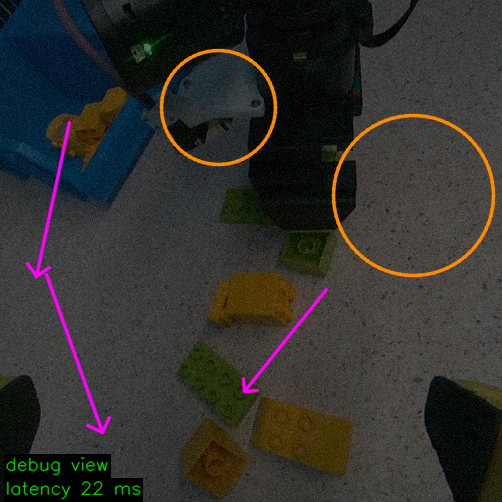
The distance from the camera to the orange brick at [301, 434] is 25.3 cm.
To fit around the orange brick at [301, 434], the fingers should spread 3.2 cm.
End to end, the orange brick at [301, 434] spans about 6.2 cm.
